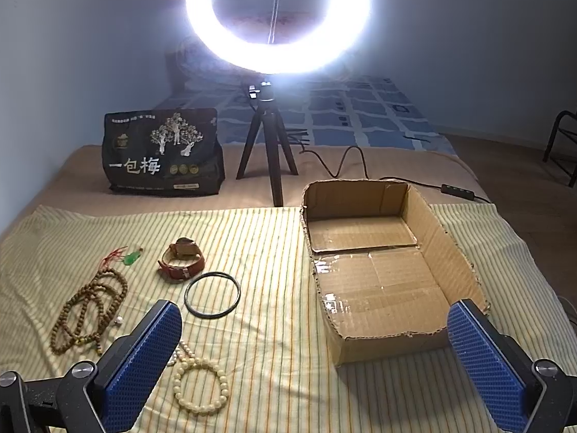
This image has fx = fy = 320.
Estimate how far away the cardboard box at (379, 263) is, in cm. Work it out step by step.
True size ≈ 18.2 cm
Endpoints: (315, 277), (458, 247)
Size in the image = √((458 - 315)² + (277 - 247)²) = 146 px
Depth = focal length · true size / size in the image = 320 · 18.2 / 146 = 39.9 cm
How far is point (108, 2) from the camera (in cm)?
62.8
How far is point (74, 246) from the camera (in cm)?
39.5
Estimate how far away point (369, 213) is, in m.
0.493
